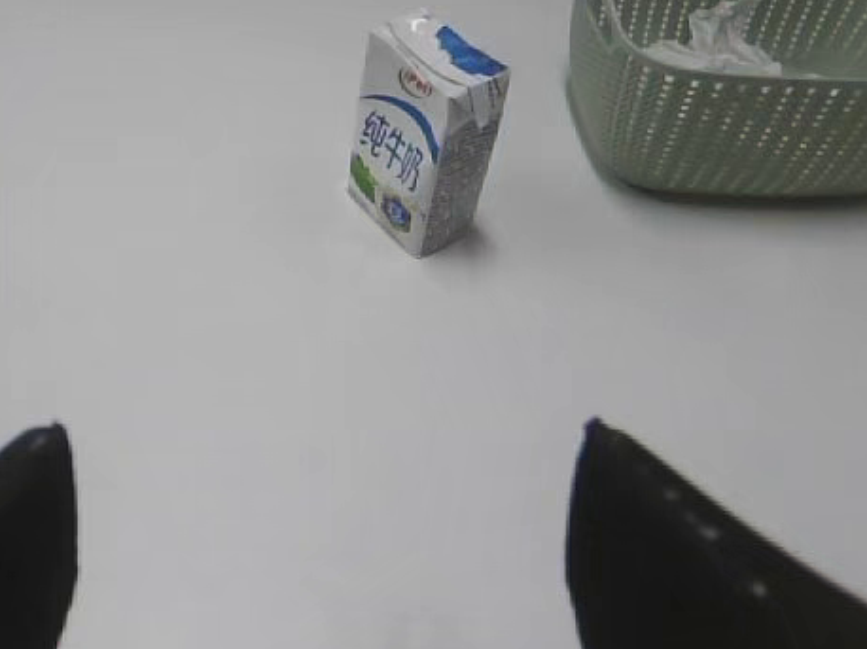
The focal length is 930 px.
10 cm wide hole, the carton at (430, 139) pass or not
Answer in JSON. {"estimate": true}
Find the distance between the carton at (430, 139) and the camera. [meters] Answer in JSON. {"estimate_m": 0.435}
